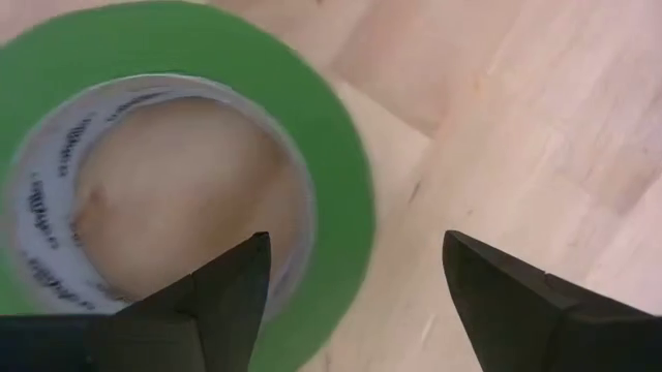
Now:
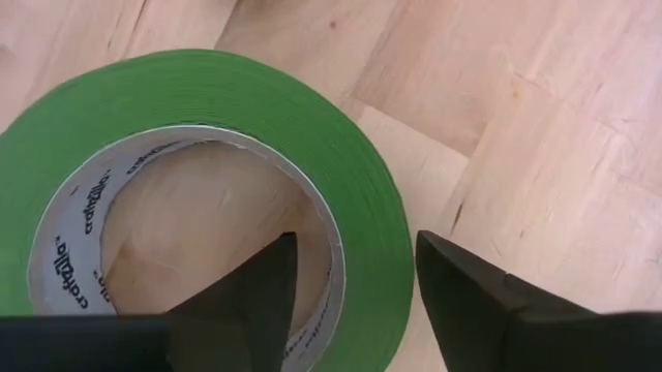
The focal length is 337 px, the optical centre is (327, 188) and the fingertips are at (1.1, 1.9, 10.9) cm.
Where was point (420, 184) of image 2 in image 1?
[382, 157]
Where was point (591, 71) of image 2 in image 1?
[541, 73]
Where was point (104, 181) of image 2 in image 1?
[85, 124]
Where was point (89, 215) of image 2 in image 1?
[66, 157]
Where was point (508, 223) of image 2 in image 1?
[459, 202]
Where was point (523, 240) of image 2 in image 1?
[471, 218]
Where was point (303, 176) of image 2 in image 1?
[283, 135]
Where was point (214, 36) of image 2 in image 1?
out of view
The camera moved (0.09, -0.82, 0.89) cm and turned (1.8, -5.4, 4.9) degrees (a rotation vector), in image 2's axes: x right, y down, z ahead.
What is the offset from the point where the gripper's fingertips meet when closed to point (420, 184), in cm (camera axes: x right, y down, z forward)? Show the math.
In image 1: (382, 157)
Lens distortion: small
Corrected for the turn = (382, 157) rotated by (-1.8, 5.4, -4.9) degrees = (413, 161)
Disparity in y = 161 − 184 = -23 px
Pixels from centre = 161 − 188 = -27 px
Depth = (focal length × move down − pixels from centre × move ahead) ÷ disparity = (337 × (-0.82) − (-27) × 0.89) ÷ (-23) = (-276.34 − (-24.03)) ÷ (-23) = -252.31 ÷ (-23) = 11.0 cm
Right of the camera = (x − centre x) × depth ÷ focal length = (420 − 327) × 11.0 ÷ 337 = 3.0 cm
Down from the camera = (y − centre y) × depth ÷ focal length = (184 − 188) × 11.0 ÷ 337 = -0.1 cm
From the fingertips = (right, down, depth) − fingertips = (3.0, -0.1, 11.0) − (1.1, 1.9, 10.9) = (1.9, -2.0, 0.1) cm
Would the fingertips close on that exact spot? no
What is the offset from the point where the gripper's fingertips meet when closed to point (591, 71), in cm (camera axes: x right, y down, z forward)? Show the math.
In image 1: (541, 73)
Lens distortion: small
Corrected for the turn = (541, 73) rotated by (-1.8, 5.4, -4.9) degrees = (575, 57)
Disparity in x = 575 − 591 = -16 px
Pixels from centre = 575 − 327 = 248 px
Depth = (focal length × move right − pixels from centre × move ahead) ÷ disparity = (337 × 0.09 − 248 × 0.89) ÷ (-16) = (30.33 − 220.72) ÷ (-16) = -190.39 ÷ (-16) = 11.9 cm
Right of the camera = (x − centre x) × depth ÷ focal length = (591 − 327) × 11.9 ÷ 337 = 9.3 cm
Down from the camera = (y − centre y) × depth ÷ focal length = (71 − 188) × 11.9 ÷ 337 = -4.1 cm
From the fingertips = (right, down, depth) − fingertips = (9.3, -4.1, 11.9) − (1.1, 1.9, 10.9) = (8.2, -6.0, 1.0) cm
Would the fingertips close on that exact spot? no
